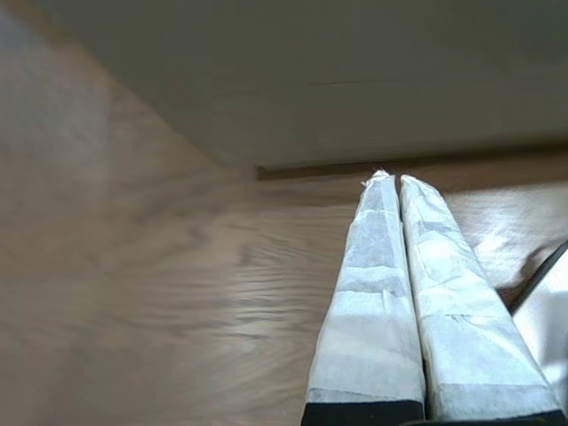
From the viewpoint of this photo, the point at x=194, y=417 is 0.791 metres away.
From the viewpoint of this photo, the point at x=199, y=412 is 0.791 metres away.
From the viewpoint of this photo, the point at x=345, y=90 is 0.594 metres away.
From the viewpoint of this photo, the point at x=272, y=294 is 0.810 metres away.
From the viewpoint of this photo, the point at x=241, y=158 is 0.799 metres away.
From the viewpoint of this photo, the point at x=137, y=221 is 0.902 metres away.
